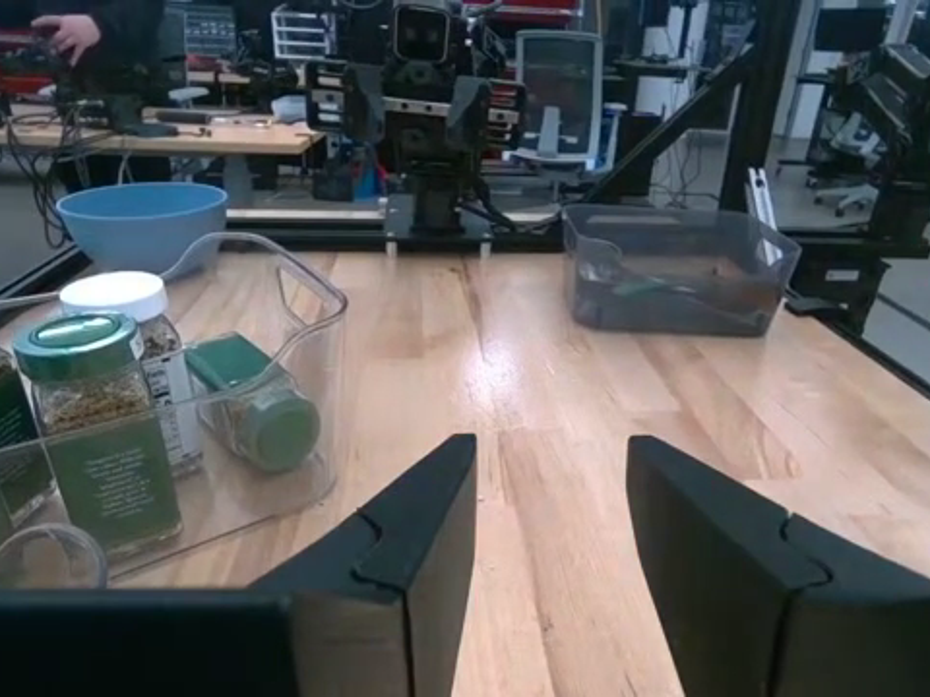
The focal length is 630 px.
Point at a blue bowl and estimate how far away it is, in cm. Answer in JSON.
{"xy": [134, 223], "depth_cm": 54.8}
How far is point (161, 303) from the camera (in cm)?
30.3
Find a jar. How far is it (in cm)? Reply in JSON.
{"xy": [78, 351], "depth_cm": 24.6}
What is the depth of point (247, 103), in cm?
235.9
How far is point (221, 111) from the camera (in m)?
2.058
